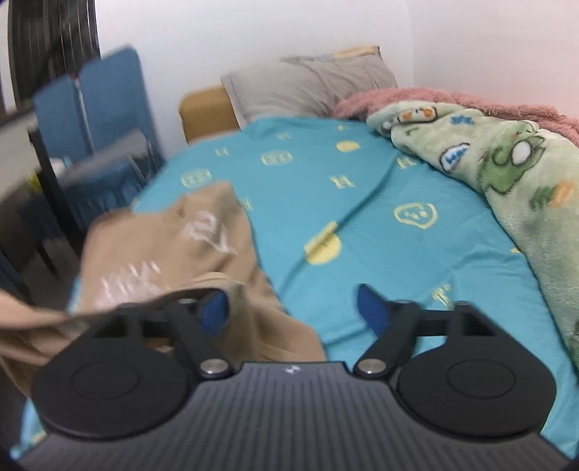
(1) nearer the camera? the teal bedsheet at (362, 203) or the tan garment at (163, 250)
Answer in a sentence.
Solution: Looking at the teal bedsheet at (362, 203) and the tan garment at (163, 250), the camera sits closer to the tan garment.
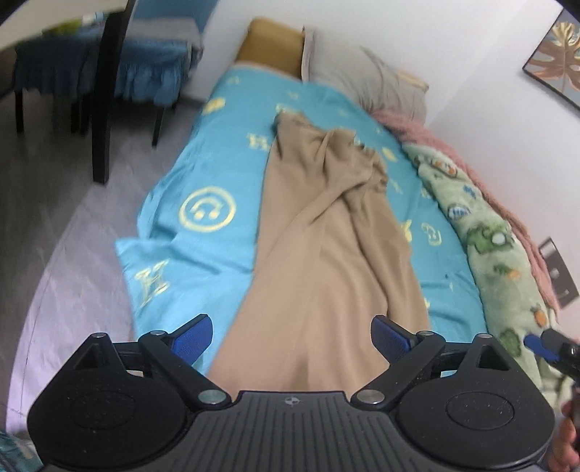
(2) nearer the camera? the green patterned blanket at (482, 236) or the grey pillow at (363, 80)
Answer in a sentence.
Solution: Looking at the green patterned blanket at (482, 236) and the grey pillow at (363, 80), the camera sits closer to the green patterned blanket.
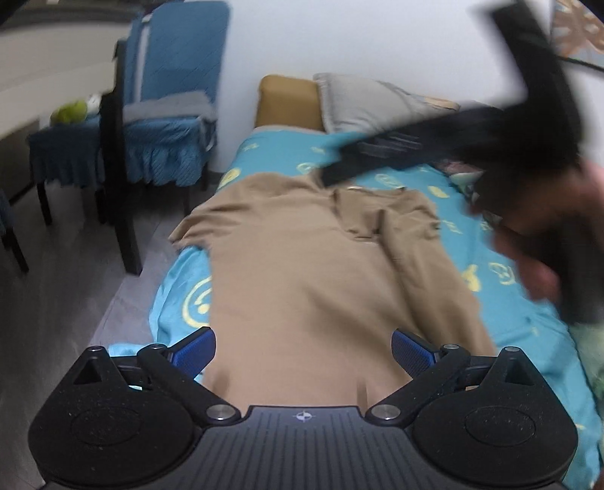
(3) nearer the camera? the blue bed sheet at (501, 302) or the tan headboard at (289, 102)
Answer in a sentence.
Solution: Looking at the blue bed sheet at (501, 302) and the tan headboard at (289, 102), the camera sits closer to the blue bed sheet.
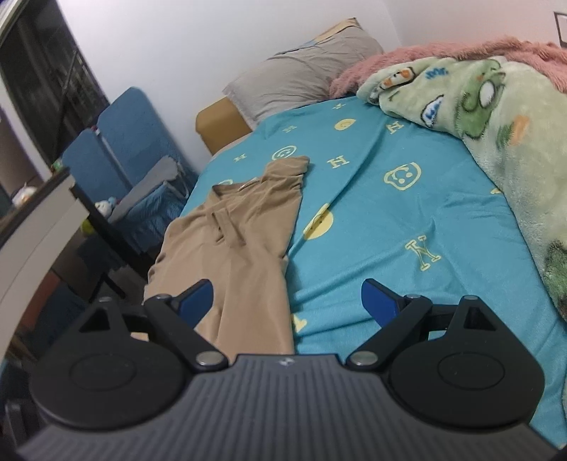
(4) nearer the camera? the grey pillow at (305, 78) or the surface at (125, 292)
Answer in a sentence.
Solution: Looking at the grey pillow at (305, 78) and the surface at (125, 292), the camera sits closer to the grey pillow at (305, 78).
